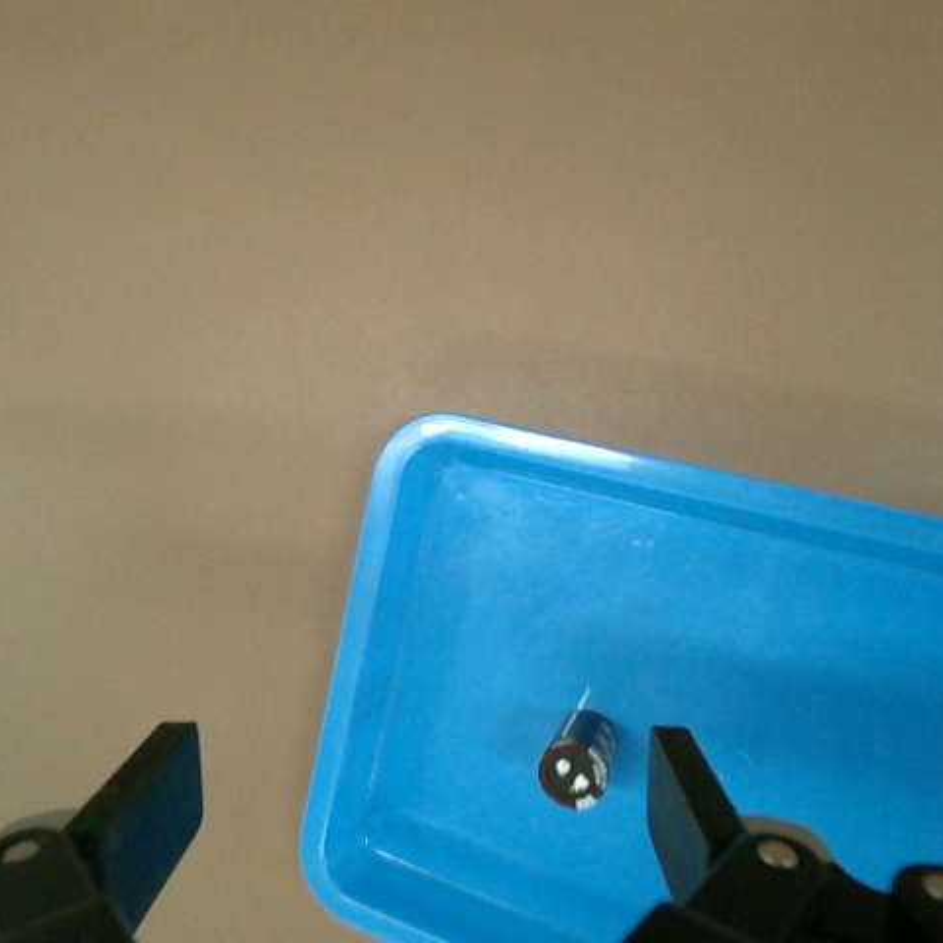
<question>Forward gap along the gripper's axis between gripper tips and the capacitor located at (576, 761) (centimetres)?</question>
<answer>15.7 cm.</answer>
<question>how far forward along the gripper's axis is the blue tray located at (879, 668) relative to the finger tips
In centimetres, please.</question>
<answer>16.8 cm.</answer>
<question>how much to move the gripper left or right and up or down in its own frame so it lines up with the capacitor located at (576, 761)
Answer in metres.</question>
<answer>Right 0.055 m and down 0.073 m.</answer>
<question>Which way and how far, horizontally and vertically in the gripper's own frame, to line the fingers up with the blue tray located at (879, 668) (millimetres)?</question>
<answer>Right 190 mm and down 36 mm.</answer>
